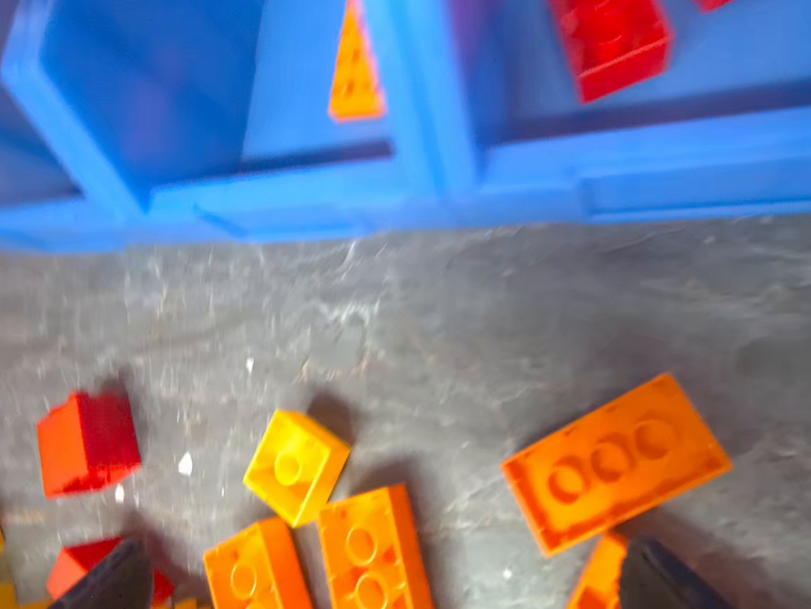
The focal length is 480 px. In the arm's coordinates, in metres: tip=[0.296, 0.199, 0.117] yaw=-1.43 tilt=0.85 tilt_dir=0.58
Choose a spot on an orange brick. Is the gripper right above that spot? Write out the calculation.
Orange brick: pixel (638, 453)
Where the gripper would land: (496, 506)
Gap right in the picture ≈ 0.052 m
Gap up in the picture ≈ 0.018 m
Picture right, in the arm's axes = (cos(yaw), sin(yaw)) = (cos(-1.43), sin(-1.43)) = (0.140, -0.990)
Picture up, in the arm's axes = (-sin(yaw), cos(yaw)) = (0.990, 0.140)
Move = gap right · picture right + gap up · picture up = 0.052 · (0.140, -0.990) + 0.018 · (0.990, 0.140) = (0.025, -0.049) m
Goal = tip + move = (0.296, 0.199) + (0.025, -0.049) = (0.321, 0.150) m
Length of the move = √(0.025² + (-0.049)²) = 0.055 m
Lined up (within 0.02 m)? 0.055 ≥ 0.02, so no
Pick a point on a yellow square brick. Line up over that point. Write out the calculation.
Yellow square brick: pixel (299, 456)
Where the gripper would land: (496, 506)
Gap right in the picture ≈ -0.076 m
Gap up in the picture ≈ 0.018 m
Picture right, in the arm's axes = (cos(yaw), sin(yaw)) = (cos(-1.43), sin(-1.43)) = (0.140, -0.990)
Picture up, in the arm's axes = (-sin(yaw), cos(yaw)) = (0.990, 0.140)
Move = gap right · picture right + gap up · picture up = -0.076 · (0.140, -0.990) + 0.018 · (0.990, 0.140) = (0.007, 0.078) m
Goal = tip + move = (0.296, 0.199) + (0.007, 0.078) = (0.303, 0.277) m
Length of the move = √(0.007² + 0.078²) = 0.078 m
Already lined up (within 0.02 m)? 0.078 ≥ 0.02, so no
